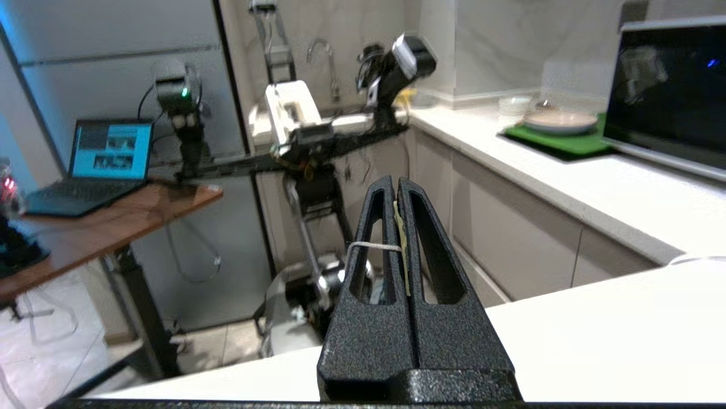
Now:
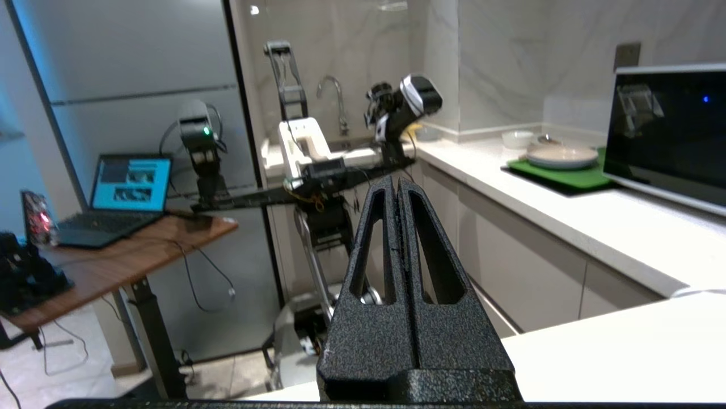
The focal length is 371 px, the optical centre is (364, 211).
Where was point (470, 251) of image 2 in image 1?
[463, 220]
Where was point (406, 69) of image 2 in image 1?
[401, 30]
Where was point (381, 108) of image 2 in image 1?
[373, 71]
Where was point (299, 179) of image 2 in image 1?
[287, 145]
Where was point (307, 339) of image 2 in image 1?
[299, 309]
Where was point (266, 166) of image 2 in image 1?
[254, 132]
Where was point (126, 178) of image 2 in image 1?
[105, 145]
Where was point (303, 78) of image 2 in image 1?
[291, 40]
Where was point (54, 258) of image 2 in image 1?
[28, 227]
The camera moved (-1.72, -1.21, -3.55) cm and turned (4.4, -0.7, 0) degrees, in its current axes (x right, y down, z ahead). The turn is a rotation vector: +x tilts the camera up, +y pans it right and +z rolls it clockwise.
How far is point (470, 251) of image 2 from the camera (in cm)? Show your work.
In image 1: (463, 220)
Lens distortion: small
With the camera's turn undone = (463, 220) rotated by (-4.4, 0.7, 0) degrees = (468, 249)
Shift in x = 468 - 470 = -2 px, too small to triangulate
Depth by eye ≈ 131.4 cm
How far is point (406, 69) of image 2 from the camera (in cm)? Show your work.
In image 1: (401, 30)
Lens distortion: small
With the camera's turn undone = (401, 30) rotated by (-4.4, 0.7, 0) degrees = (404, 64)
Shift in y = 64 - 69 = -5 px, too small to triangulate
Depth by eye ≈ 207.9 cm
